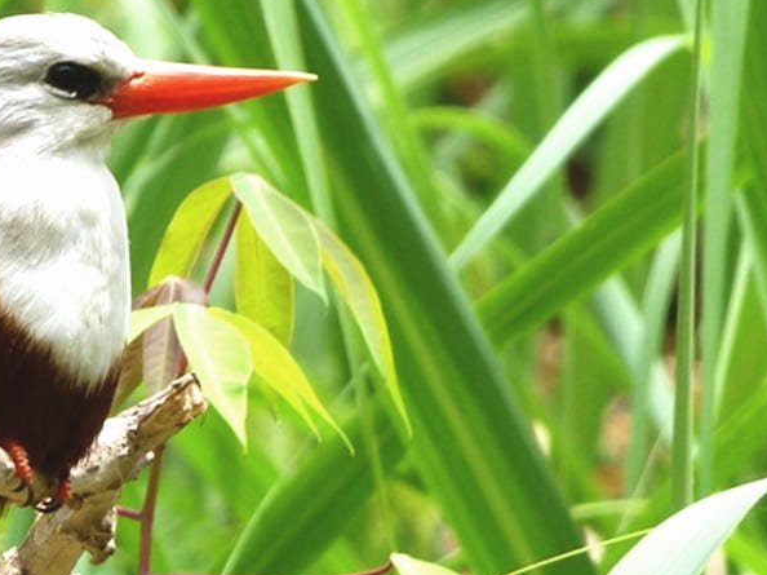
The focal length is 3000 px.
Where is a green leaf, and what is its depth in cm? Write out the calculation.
Pixel: (310, 264)
Endpoints: (245, 173), (408, 429)
Size in the image = sqrt((408 - 245)^2 + (429 - 173)^2) = 303 px
Actual size ≈ 6.3 cm
Distance = focal length * actual size / size in the image = 3000 * 6.3 / 303 = 62.4 cm
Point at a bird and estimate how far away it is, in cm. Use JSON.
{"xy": [7, 303], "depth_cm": 62.5}
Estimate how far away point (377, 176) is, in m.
0.72
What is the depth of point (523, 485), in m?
0.72
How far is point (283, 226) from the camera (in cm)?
62.1
